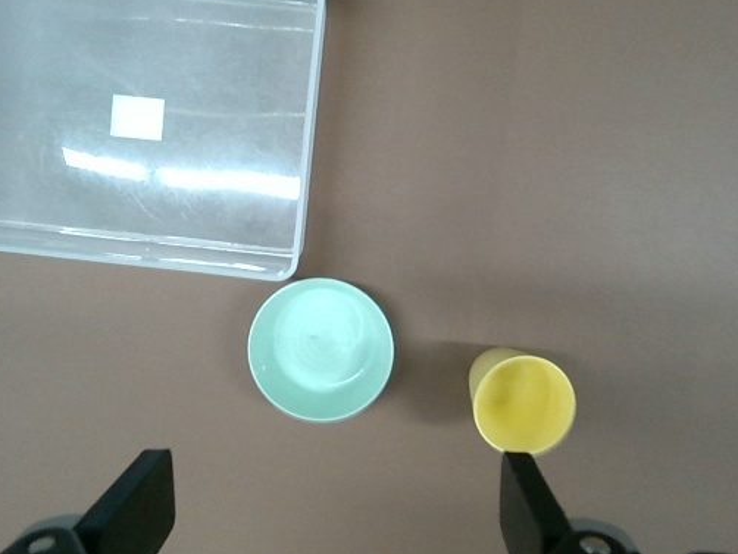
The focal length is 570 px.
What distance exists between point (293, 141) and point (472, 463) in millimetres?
329

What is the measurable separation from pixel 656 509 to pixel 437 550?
0.204m

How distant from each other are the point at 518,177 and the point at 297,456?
0.318m

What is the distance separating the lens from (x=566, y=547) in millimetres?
106

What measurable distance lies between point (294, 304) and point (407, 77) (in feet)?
0.726

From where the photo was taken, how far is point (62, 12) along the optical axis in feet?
1.606

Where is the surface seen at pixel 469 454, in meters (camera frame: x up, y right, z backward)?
(-0.161, 0.091, -0.516)

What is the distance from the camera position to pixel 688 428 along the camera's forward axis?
510 mm

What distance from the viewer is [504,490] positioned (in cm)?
14.6

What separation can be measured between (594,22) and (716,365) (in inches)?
12.63

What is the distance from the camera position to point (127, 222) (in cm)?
50.5

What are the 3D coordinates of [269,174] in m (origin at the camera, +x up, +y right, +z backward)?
(0.090, -0.087, -0.499)

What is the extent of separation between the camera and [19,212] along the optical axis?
0.505 m

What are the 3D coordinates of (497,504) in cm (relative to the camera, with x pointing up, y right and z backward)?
(-20.8, 11.7, -51.9)

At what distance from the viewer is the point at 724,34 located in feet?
1.583

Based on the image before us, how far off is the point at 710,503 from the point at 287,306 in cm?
42.4

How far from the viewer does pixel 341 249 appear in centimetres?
50.2

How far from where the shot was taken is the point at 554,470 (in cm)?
51.6
